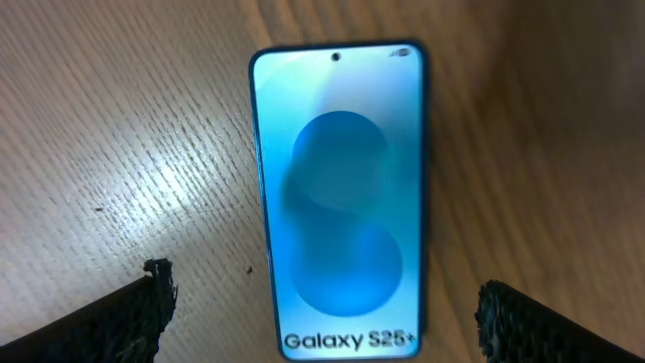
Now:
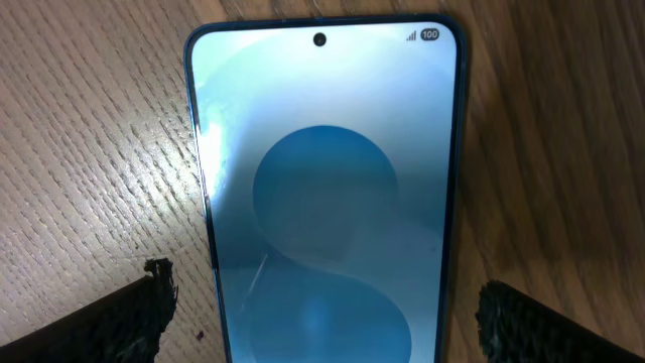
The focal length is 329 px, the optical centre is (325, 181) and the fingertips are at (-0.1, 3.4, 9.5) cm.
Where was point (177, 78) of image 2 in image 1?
[239, 83]
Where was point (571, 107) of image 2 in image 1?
[497, 97]
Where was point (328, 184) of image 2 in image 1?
[342, 150]
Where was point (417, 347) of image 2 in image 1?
[406, 267]
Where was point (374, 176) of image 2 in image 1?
[372, 145]
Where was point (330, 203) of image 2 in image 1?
[344, 164]
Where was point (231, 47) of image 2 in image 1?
[279, 63]
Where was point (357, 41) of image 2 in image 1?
[358, 57]
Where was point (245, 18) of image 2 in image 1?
[285, 44]
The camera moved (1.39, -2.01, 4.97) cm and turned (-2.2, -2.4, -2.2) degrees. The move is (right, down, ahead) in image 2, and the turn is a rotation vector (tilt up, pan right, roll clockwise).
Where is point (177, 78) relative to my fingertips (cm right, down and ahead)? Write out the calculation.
In image 1: (239, 83)
Lens distortion: small
Without the rotation = (239, 83) rotated by (2.2, 2.4, 2.2) degrees = (257, 67)
Disparity in x = 257 - 177 = 80 px
Pixels from centre = 257 - 325 = -68 px
Depth = (focal length · move right - pixels from centre · move ahead) / disparity = (329 · 1.39 - (-68) · 4.97) / 80 = (457.31 - (-337.96)) / 80 = 795.27 / 80 = 9.9 cm
Right of the camera = (x - centre x) · depth / focal length = (177 - 325) · 9.9 / 329 = -4.5 cm
Down from the camera = (y - centre y) · depth / focal length = (78 - 181) · 9.9 / 329 = -3.1 cm
From the fingertips = (right, down, depth) - fingertips = (-4.5, -3.1, 9.9) - (-0.1, 3.4, 9.5) = (-4.4, -6.5, 0.4) cm
Between the fingers? no
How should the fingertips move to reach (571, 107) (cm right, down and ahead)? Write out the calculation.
In image 1: (497, 97)
Lens distortion: small
Without the rotation = (497, 97) rotated by (2.2, 2.4, 2.2) degrees = (520, 88)
Disparity in x = 520 - 571 = -51 px
Pixels from centre = 520 - 325 = 195 px
Depth = (focal length · move right - pixels from centre · move ahead) / disparity = (329 · 1.39 - 195 · 4.97) / (-51) = (457.31 - 969.15) / (-51) = -511.84 / (-51) = 10.0 cm
Right of the camera = (x - centre x) · depth / focal length = (571 - 325) · 10.0 / 329 = 7.5 cm
Down from the camera = (y - centre y) · depth / focal length = (107 - 181) · 10.0 / 329 = -2.2 cm
From the fingertips = (right, down, depth) - fingertips = (7.5, -2.2, 10.0) - (-0.1, 3.4, 9.5) = (7.6, -5.6, 0.5) cm
Between the fingers? no
